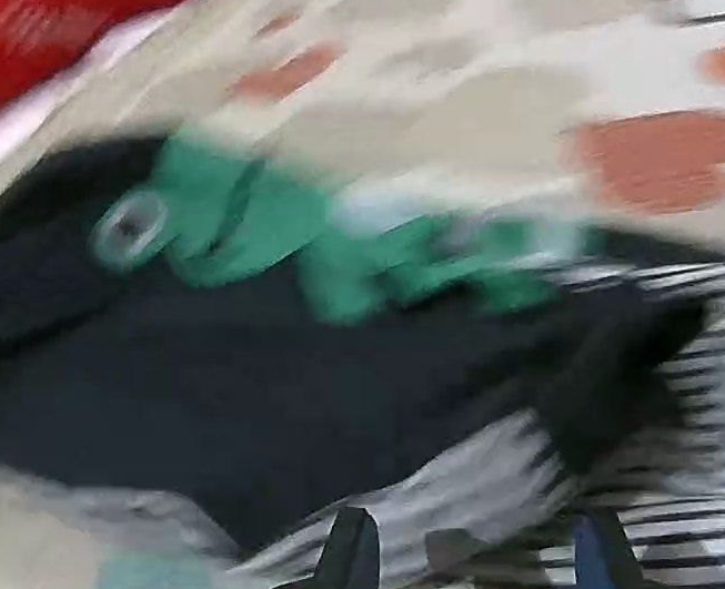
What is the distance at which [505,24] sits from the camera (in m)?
0.433

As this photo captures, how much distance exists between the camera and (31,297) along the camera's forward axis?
0.897 feet

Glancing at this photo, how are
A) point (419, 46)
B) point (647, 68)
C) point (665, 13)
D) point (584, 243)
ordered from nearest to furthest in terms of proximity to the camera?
point (584, 243) < point (647, 68) < point (665, 13) < point (419, 46)

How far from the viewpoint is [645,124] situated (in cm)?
29.1

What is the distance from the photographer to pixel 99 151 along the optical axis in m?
0.287

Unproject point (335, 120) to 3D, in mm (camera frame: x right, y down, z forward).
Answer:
(-17, -102, 392)

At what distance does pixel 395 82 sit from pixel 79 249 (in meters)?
0.220

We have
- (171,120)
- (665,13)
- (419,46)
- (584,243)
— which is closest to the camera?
(584,243)

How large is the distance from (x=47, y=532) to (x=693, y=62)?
377 millimetres

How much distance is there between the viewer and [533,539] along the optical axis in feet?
0.501

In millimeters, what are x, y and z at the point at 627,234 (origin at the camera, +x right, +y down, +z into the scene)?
(93, -22, 229)

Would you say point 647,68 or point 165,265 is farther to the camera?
point 647,68

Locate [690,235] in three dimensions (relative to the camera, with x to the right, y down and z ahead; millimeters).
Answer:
(117, -23, 226)

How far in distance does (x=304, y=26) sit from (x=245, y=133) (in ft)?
0.598

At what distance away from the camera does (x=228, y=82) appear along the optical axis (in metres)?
0.510

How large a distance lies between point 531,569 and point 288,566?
62 millimetres

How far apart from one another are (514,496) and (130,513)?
0.138 m

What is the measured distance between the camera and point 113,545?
0.211m

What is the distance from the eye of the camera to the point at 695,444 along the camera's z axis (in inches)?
5.90

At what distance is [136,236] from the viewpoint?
28.0 centimetres

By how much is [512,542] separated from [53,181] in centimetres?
24.9

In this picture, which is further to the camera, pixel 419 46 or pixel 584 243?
pixel 419 46

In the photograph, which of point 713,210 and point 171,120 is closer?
point 713,210
